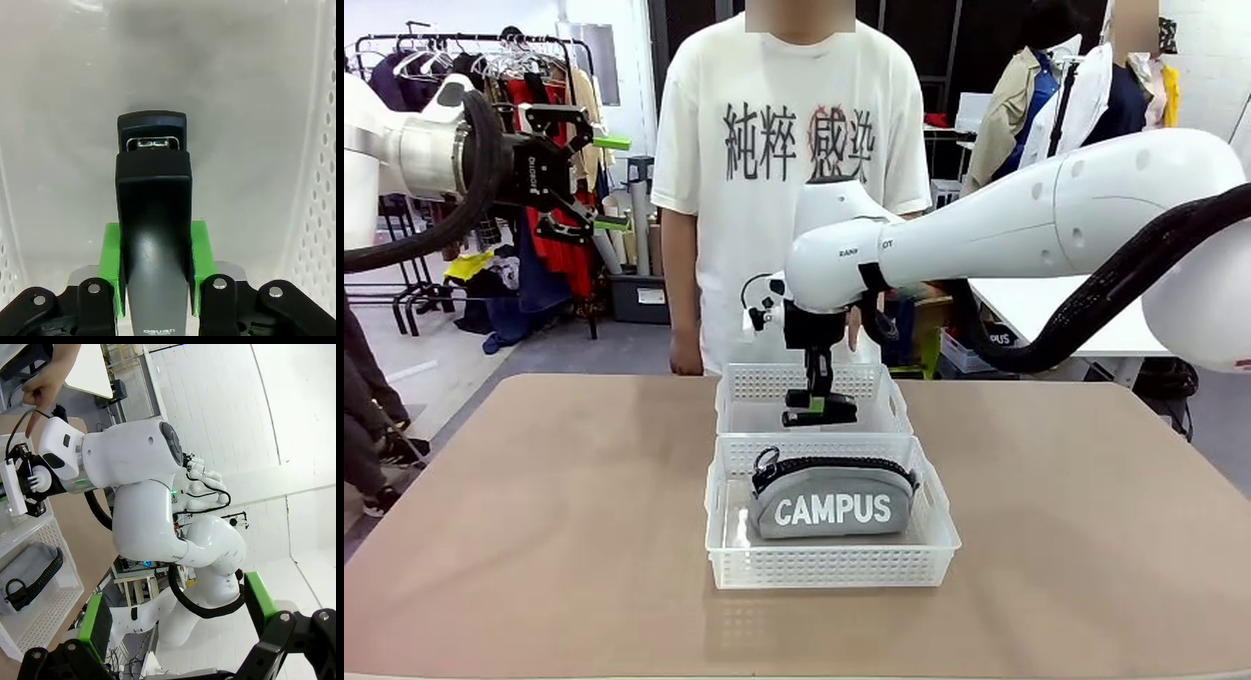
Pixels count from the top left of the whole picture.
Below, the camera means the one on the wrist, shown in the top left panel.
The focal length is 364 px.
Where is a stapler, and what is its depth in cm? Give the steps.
Location: (153, 227)
Opposite edges: (120, 226), (191, 224)
Size in the image = √((191 − 120)² + (226 − 224)²) = 71 px
Actual size ≈ 2.5 cm
Depth = focal length × actual size / size in the image = 364 × 2.5 / 71 = 12.8 cm
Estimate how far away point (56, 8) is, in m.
0.171
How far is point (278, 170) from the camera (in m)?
0.207
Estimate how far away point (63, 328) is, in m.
0.094
